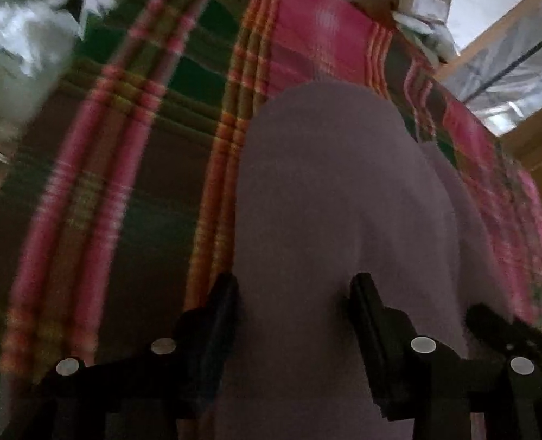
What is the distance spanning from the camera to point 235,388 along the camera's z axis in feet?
0.35

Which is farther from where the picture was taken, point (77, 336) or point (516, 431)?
point (77, 336)

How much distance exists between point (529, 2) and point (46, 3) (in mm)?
1541

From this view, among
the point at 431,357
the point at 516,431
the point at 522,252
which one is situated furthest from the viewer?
the point at 522,252

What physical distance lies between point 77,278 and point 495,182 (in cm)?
49.4

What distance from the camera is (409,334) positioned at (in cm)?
8.9

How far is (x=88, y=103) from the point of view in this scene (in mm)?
150

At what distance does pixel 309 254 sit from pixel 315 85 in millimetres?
89

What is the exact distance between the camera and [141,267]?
0.14 metres

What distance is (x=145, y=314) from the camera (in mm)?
132

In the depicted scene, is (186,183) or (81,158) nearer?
(81,158)

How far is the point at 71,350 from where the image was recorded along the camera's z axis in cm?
11.0

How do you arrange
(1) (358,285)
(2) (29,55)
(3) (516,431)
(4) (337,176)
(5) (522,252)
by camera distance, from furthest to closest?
(5) (522,252), (2) (29,55), (4) (337,176), (1) (358,285), (3) (516,431)

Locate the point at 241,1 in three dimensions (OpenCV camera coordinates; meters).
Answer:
(-0.030, -0.191, 0.247)

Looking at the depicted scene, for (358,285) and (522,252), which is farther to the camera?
(522,252)

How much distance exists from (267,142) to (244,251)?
5.2 cm

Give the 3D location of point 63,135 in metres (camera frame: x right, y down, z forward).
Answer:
(-0.104, -0.039, 0.138)

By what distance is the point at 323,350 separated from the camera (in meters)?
0.11

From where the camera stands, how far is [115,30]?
0.17 meters

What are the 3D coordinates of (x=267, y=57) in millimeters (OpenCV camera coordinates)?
(-5, -126, 237)

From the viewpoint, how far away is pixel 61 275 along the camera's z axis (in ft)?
0.39

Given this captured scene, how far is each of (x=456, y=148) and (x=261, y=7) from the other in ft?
0.93

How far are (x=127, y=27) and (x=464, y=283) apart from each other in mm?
285
